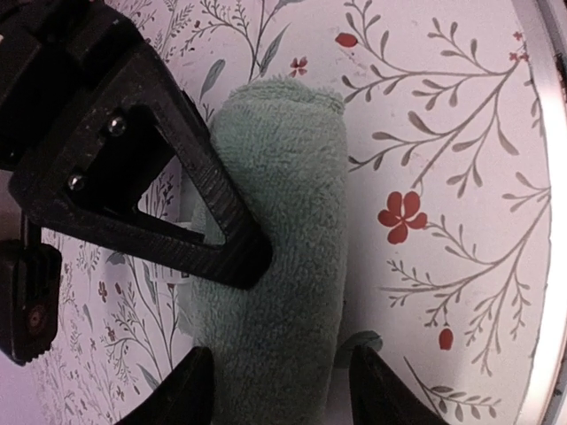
1. How far above or below the gripper's pointing line is the green terry in the wrist camera image, in inches? No need to be exact.
Estimate: 3 inches up.
2. Give the along-axis distance from the fingertip plane to the green terry. Report lengths in inches. No need to be exact.
Still 1 inch.
